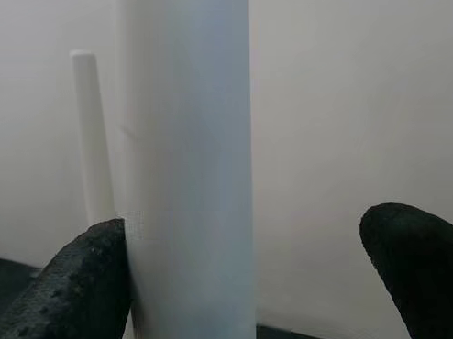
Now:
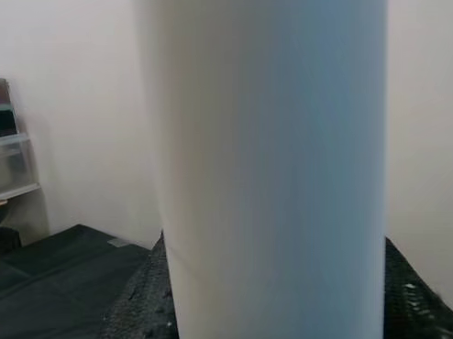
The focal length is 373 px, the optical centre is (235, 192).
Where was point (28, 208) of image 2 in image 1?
out of view
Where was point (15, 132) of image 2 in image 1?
out of view
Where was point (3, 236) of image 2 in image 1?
out of view
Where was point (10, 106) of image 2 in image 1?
out of view
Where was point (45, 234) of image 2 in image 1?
out of view
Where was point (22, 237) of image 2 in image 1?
out of view
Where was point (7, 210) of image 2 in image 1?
out of view
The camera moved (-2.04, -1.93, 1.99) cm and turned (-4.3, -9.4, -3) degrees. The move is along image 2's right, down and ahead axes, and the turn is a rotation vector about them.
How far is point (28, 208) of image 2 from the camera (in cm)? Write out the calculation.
Match in image 1: out of view, so can't triangulate
Depth ≈ 92.8 cm
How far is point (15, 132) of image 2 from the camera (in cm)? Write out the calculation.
Match in image 1: out of view, so can't triangulate
Depth ≈ 85.2 cm
